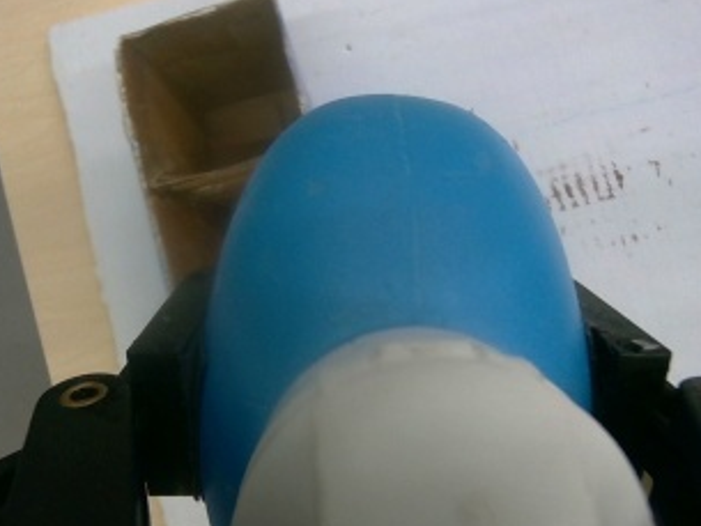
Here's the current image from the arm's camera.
is the camera less than 0.1 meters away from pixel (x=384, y=302) -> Yes
is the camera less than 0.22 meters away from pixel (x=607, y=95) -> No
is the camera less than 0.8 meters away from pixel (x=111, y=343) -> Yes
is the camera less than 0.2 meters away from pixel (x=226, y=196) -> No
is the camera less than 0.03 meters away from pixel (x=456, y=304) -> No
is the camera less than 0.7 meters away from pixel (x=653, y=325) -> Yes
What's the range from the camera to pixel (x=47, y=437), in metres? -> 0.062
Calculate the distance from pixel (x=384, y=302) to pixel (x=226, y=196). Report lengths in metres. -> 0.328
